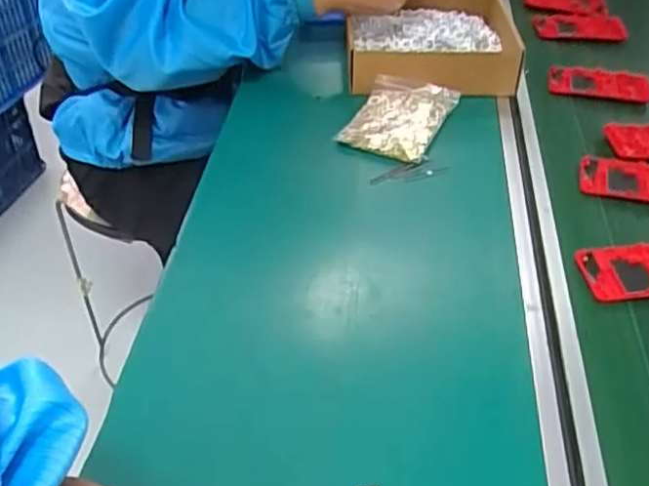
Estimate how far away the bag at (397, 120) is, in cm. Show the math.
Edge pixels: (335, 139), (459, 94)
Actual size ≈ 14.6 cm
Size in pixels = √((459 − 335)² + (139 − 94)²) = 132 px
Focal length ≈ 660 px
Distance = focal length × actual size ÷ size in pixels = 660 × 14.6 ÷ 132 = 73.0 cm
